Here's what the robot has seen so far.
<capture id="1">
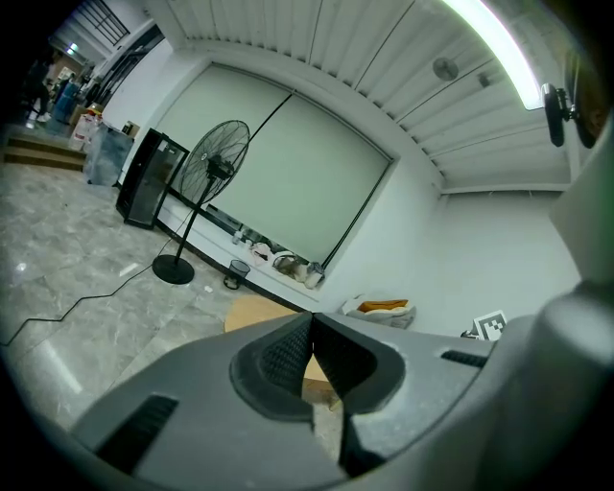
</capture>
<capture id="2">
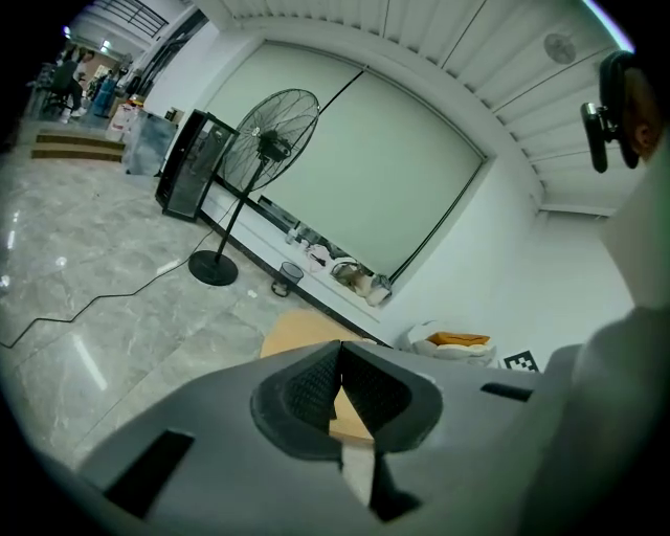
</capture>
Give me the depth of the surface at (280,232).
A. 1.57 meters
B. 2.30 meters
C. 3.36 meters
A
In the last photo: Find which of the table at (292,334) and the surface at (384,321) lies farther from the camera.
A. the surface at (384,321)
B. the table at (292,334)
A
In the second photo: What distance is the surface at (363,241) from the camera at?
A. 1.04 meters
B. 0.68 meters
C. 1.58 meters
C
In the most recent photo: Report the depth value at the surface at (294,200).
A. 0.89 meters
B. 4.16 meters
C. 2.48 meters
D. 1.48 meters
D
